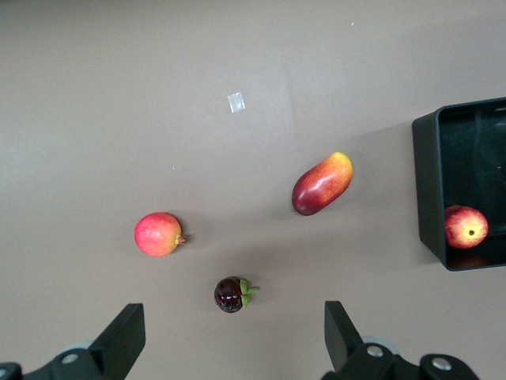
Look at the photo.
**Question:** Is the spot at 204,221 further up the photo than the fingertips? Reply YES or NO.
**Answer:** YES

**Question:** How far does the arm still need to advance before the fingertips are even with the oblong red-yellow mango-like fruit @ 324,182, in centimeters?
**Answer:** 32.1

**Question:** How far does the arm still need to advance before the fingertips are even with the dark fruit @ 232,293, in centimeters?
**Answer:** 36.1

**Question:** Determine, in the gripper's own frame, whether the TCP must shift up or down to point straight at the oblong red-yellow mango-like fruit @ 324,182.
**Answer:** up

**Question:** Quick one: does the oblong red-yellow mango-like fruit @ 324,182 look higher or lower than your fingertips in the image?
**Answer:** higher

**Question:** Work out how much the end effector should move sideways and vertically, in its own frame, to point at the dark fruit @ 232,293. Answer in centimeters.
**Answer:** left 3.0 / down 14.5

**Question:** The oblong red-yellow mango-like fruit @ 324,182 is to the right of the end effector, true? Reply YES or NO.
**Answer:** YES

